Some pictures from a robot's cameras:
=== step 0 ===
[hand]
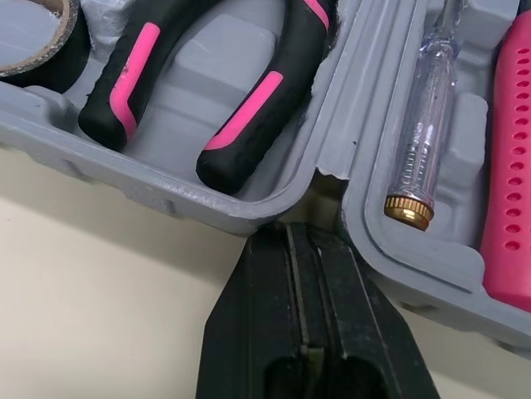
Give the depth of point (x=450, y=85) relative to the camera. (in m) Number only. 0.113
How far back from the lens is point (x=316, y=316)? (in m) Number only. 0.061
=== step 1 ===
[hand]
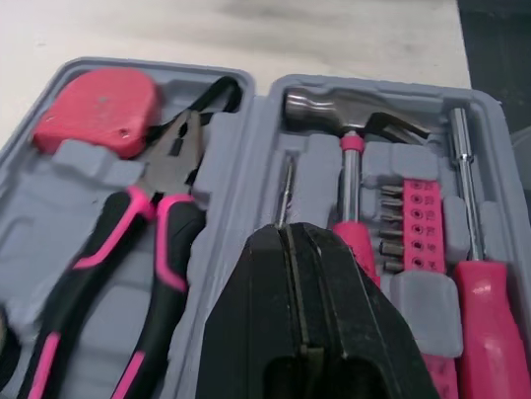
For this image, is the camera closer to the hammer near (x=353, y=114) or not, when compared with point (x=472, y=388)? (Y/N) N
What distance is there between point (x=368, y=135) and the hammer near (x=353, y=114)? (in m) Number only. 0.013
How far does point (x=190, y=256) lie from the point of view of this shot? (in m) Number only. 0.161
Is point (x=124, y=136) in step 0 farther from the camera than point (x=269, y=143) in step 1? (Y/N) N
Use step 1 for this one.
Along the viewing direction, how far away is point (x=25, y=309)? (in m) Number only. 0.152
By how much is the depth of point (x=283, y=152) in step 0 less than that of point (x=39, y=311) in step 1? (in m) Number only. 0.047
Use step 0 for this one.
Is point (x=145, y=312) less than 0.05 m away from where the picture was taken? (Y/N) N
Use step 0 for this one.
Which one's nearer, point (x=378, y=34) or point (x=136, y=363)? point (x=136, y=363)
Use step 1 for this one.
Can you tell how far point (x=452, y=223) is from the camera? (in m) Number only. 0.165
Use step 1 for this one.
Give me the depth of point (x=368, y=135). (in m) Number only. 0.197
